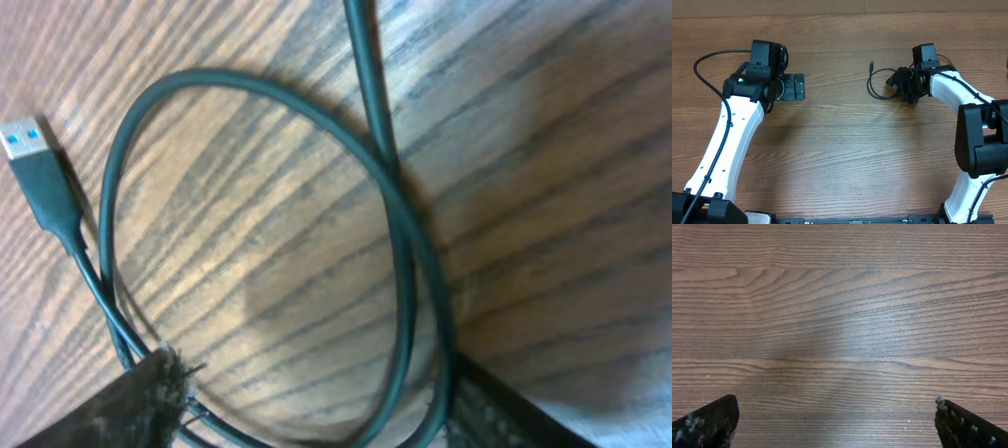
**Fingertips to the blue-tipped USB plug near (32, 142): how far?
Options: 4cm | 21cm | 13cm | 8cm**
13cm

